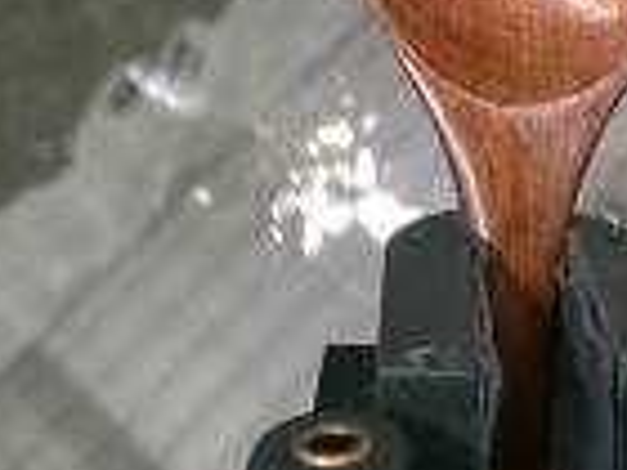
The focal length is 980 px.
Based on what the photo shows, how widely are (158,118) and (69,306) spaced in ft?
0.15

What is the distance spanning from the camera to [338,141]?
208 mm

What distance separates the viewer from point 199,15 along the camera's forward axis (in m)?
0.23

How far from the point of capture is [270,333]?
0.19 metres

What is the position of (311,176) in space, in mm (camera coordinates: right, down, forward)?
(0, -12, 206)

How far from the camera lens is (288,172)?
207 millimetres

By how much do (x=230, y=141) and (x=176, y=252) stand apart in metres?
0.03

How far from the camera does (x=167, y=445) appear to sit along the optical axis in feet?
0.62

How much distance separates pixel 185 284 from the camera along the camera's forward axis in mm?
201

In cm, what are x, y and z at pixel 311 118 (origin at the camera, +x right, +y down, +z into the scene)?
(0.0, -2.5, 21.2)

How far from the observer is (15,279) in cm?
20.9

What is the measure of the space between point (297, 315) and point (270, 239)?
1.8 cm

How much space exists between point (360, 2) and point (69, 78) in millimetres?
66

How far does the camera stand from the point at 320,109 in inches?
8.36

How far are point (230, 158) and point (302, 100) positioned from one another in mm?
20

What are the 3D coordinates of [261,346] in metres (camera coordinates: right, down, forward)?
(-0.009, 0.022, 0.192)

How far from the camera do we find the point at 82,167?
0.713ft
